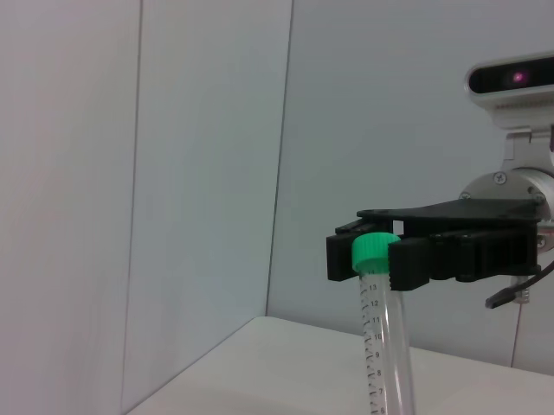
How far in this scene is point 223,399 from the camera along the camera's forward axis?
0.591 meters

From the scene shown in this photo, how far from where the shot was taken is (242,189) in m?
0.732

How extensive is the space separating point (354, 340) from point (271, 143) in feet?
1.070

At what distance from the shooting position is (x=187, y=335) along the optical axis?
64.3 cm

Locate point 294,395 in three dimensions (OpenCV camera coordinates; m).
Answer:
(0.027, 0.217, 0.617)

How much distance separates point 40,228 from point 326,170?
50.2cm

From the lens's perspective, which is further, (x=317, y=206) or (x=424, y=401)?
(x=317, y=206)

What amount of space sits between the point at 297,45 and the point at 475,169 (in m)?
0.323

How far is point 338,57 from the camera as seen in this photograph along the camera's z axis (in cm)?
79.7

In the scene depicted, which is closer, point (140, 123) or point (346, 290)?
point (140, 123)

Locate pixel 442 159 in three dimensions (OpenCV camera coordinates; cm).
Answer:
(24.7, -7.3, 76.6)

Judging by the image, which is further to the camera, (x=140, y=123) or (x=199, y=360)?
(x=199, y=360)

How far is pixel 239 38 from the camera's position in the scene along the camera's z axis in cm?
65.8

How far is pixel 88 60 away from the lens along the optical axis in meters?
0.423

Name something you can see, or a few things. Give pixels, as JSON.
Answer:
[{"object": "test tube", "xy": [382, 328]}]

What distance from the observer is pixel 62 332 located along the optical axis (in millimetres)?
441

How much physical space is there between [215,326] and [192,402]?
14.9 cm

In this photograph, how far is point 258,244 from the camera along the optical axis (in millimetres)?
813
